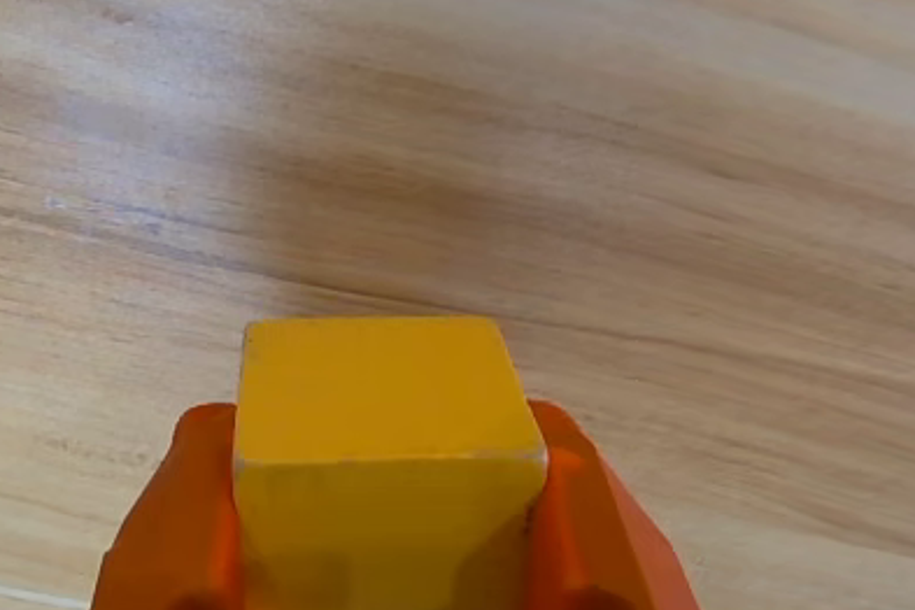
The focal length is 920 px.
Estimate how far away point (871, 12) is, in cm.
16.2
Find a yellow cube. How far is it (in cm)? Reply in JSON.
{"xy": [382, 448], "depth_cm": 11.7}
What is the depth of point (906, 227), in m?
0.18
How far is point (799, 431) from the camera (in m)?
0.20
